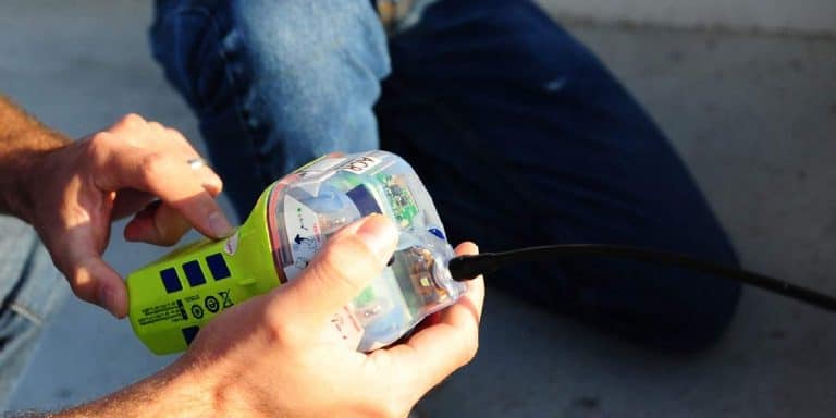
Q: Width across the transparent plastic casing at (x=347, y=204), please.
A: 9.3 cm
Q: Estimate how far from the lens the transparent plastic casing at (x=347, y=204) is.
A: 73.8 cm
